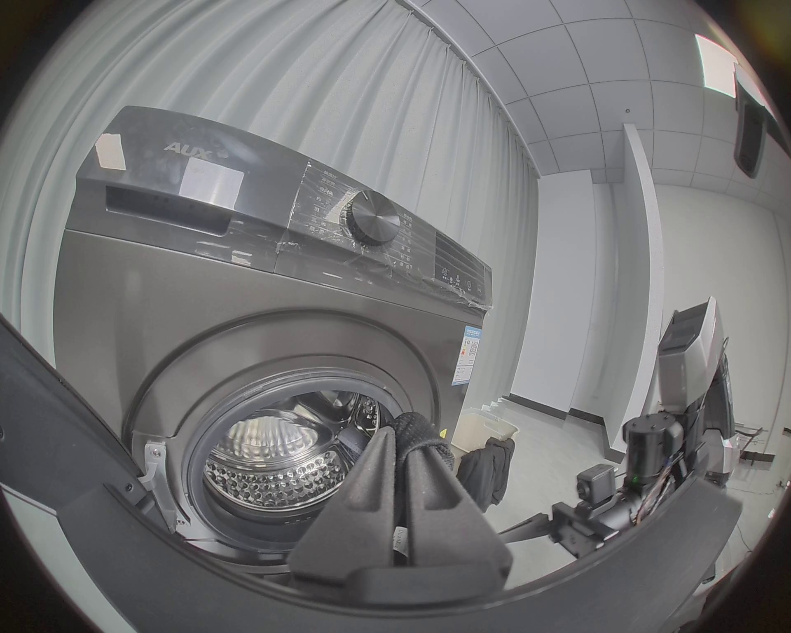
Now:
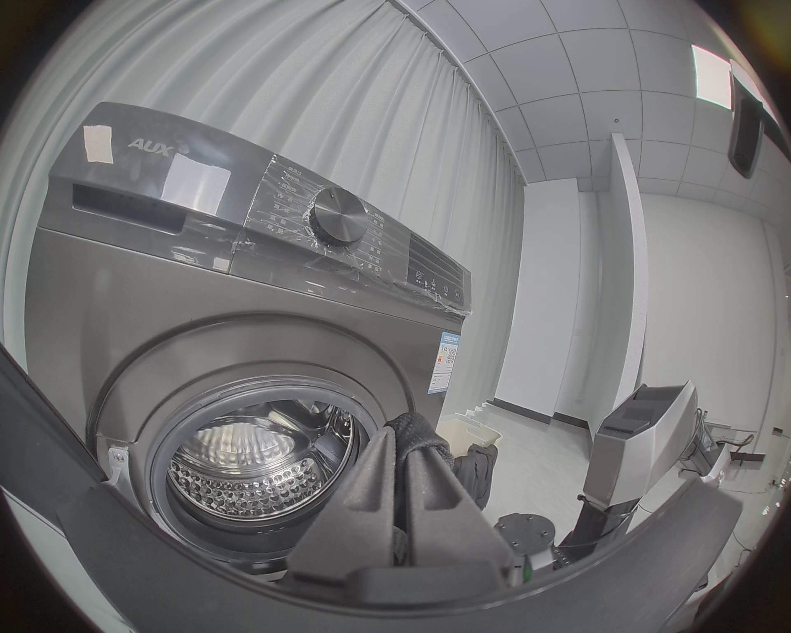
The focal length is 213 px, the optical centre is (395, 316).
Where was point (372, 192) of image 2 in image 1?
[389, 188]
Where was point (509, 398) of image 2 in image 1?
[524, 393]
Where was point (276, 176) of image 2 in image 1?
[314, 180]
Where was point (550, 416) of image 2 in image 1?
[566, 411]
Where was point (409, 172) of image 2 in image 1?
[424, 168]
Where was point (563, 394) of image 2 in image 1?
[579, 390]
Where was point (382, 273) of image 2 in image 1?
[412, 270]
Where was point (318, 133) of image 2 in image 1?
[333, 132]
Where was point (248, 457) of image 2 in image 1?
[272, 450]
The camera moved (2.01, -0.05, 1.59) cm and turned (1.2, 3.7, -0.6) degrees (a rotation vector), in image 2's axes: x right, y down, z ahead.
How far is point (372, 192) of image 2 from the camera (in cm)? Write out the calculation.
Same point in image 1: (389, 188)
Lens distortion: too large to triangulate
Depth ≈ 84.2 cm
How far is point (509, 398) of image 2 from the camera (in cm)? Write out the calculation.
Same point in image 1: (524, 393)
Lens distortion: too large to triangulate
Depth ≈ 215.6 cm
